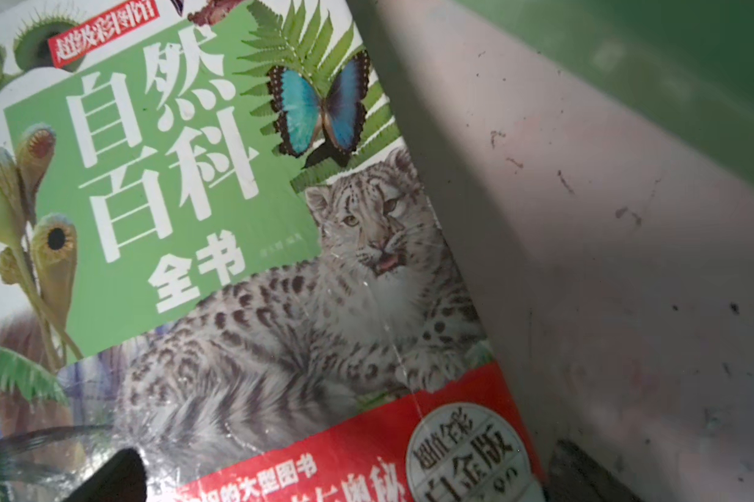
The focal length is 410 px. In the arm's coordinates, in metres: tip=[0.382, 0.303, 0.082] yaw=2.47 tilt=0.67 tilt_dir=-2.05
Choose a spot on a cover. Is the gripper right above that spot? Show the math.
Cover: at (216, 301)
Going straight down, the gripper lands at: (352, 421)
Gap right in the image ≈ -0.046 m
Gap up in the image ≈ 0.036 m
Image right, in the arm's axes = (cos(yaw), sin(yaw)) = (cos(2.47), sin(2.47)) = (-0.783, 0.622)
Image up, in the arm's axes = (-sin(yaw), cos(yaw)) = (-0.622, -0.783)
Move = gap right × image right + gap up × image up = -0.046 × (-0.783, 0.622) + 0.036 × (-0.622, -0.783) = (0.014, -0.057) m
Goal = tip + move = (0.382, 0.303) + (0.014, -0.057) = (0.396, 0.246) m
Length of the move = √(0.014² + (-0.057)²) = 0.059 m
Lined up (within 0.02 m)? 0.059 ≥ 0.02, so no
